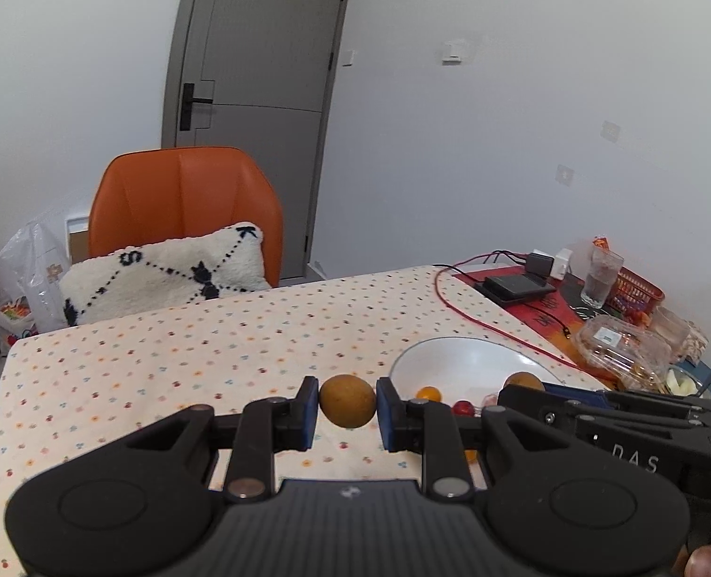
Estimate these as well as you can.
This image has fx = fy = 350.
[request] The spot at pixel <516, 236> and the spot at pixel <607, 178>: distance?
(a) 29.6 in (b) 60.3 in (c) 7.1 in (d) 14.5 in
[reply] (d)
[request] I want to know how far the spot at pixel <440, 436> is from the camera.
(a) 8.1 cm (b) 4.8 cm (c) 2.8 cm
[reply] (a)
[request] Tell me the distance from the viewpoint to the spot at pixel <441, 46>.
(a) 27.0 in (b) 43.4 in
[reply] (b)
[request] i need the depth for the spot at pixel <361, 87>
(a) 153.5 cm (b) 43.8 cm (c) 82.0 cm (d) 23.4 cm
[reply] (a)
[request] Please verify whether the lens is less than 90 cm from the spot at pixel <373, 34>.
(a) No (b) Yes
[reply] (a)
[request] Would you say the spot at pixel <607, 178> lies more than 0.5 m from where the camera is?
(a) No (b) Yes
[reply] (b)
